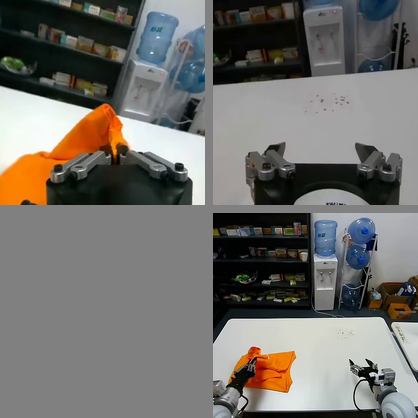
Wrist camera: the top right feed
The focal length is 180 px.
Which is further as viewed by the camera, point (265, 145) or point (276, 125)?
point (276, 125)

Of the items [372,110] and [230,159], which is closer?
[230,159]

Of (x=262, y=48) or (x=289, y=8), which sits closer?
(x=289, y=8)

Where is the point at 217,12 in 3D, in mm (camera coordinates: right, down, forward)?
(-938, -860, 1732)

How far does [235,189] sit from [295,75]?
1.73m

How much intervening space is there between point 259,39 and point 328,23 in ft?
2.71

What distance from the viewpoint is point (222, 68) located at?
5.944ft

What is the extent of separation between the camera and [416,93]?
471mm

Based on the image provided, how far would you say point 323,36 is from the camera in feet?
4.85

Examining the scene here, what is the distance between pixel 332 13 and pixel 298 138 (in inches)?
48.59

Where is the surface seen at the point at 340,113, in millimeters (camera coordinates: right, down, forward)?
(59, 26, 441)

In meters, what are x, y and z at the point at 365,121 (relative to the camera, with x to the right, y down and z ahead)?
(0.110, 0.042, 0.408)

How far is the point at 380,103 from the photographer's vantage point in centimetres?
45.6

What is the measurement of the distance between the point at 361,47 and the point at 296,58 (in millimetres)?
668

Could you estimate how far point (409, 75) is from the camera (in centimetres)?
55.3

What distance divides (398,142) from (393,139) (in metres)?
0.01

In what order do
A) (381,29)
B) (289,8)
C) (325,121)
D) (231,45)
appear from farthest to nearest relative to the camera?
(231,45), (381,29), (289,8), (325,121)

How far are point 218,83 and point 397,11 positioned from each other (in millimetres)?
2021

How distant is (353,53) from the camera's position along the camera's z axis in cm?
184.6

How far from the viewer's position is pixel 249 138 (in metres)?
0.41

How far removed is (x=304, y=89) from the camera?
55.7cm

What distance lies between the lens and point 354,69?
193.4 cm

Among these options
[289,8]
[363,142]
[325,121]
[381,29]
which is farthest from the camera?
[381,29]
